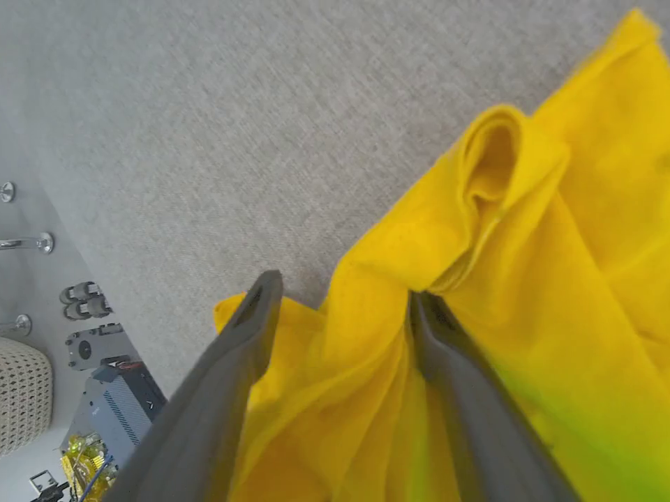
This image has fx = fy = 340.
Tell me the distance from the viewpoint to the garment located at [616, 279]. I need it in cm.
~8.7 centimetres

Which is at less depth: the spot at [350, 203] or the spot at [145, 341]?
the spot at [350, 203]

What's the camera's distance to the spot at [537, 204]? I need it in cm.
~9.0 centimetres

Now find how far the garment located at [616, 279] is from the spot at [145, 341]. I need it in cm.
~18.4 centimetres

What is the distance between the spot at [142, 326] and the spot at [350, 203], measured point to point? I need it in cm.
~12.2 centimetres

